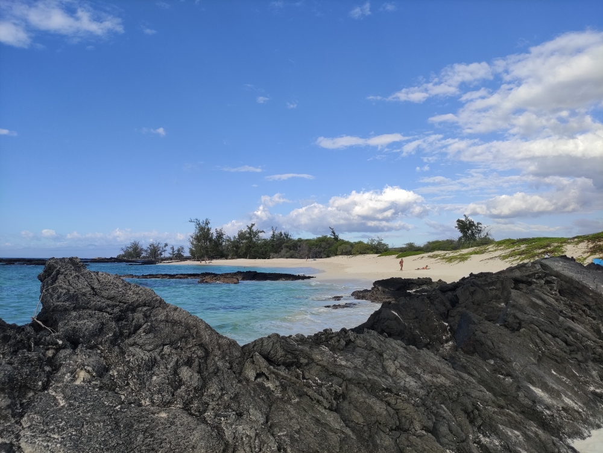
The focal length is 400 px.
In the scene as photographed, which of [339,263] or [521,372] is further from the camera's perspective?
[339,263]

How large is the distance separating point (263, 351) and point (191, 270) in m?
60.0

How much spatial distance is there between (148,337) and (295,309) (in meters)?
14.0

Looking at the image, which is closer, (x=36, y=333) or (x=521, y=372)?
(x=36, y=333)

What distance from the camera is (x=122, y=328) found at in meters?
5.27

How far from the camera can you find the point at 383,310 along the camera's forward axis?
9844 millimetres

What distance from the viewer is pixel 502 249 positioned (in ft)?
127

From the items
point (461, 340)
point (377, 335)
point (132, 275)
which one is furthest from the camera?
point (132, 275)

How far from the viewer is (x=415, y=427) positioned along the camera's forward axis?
4.85 meters

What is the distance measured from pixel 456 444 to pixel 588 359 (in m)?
5.53

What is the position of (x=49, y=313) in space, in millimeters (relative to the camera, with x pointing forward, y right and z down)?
(5316, -3321, 1139)

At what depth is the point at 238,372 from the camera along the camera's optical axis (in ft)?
16.8

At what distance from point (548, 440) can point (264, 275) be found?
126 feet

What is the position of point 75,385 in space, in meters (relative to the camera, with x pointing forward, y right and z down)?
(4.30, -2.41, 1.69)

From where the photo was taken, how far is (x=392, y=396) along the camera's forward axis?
17.0ft

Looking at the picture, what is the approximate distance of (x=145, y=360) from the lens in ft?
15.8

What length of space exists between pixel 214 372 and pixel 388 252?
62897 mm

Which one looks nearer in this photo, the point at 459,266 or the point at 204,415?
the point at 204,415

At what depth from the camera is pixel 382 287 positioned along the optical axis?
22438 mm

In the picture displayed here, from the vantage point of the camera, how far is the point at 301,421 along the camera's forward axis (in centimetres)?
459

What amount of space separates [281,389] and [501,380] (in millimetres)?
4050

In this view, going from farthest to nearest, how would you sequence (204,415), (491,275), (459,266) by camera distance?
(459,266) > (491,275) > (204,415)

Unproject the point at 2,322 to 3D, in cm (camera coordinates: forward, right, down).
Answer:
(480, -355, 114)
